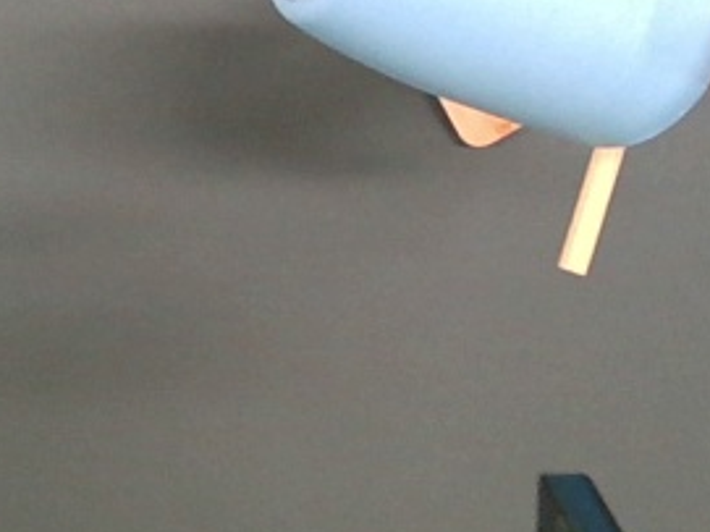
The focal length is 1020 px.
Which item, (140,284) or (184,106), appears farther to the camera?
(140,284)

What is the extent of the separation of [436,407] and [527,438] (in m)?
0.061

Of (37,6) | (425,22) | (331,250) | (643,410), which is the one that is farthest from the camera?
(643,410)

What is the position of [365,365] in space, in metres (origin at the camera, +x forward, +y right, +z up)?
(0.631, 0.005, -0.059)

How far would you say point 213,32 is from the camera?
1.819ft

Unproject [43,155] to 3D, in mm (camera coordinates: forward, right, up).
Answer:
(576, -182, 64)

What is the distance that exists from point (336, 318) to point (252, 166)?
107 mm

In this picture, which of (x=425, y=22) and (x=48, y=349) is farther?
(x=48, y=349)

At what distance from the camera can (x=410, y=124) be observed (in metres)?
0.578

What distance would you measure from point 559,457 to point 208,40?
0.337 m

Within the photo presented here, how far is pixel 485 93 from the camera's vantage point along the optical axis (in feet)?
0.833

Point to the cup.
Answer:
[517,6]

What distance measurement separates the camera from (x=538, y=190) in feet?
1.953

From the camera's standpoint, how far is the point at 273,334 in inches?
24.46

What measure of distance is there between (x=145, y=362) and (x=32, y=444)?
0.305 feet

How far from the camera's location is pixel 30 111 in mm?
566

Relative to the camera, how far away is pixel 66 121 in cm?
56.9

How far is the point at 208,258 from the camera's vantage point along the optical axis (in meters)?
0.602
